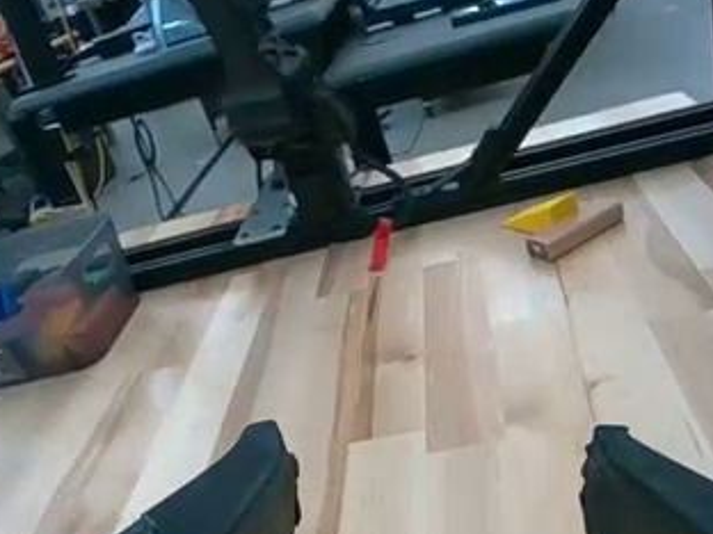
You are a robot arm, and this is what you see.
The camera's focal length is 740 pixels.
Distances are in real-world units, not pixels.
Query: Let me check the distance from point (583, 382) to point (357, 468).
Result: About 13.1 cm
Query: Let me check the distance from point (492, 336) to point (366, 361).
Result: About 8.2 cm
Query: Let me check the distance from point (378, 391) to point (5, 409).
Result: About 30.8 cm
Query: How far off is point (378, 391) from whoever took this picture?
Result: About 44.4 cm
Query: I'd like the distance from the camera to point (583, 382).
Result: About 39.5 cm
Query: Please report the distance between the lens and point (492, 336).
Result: About 46.2 cm
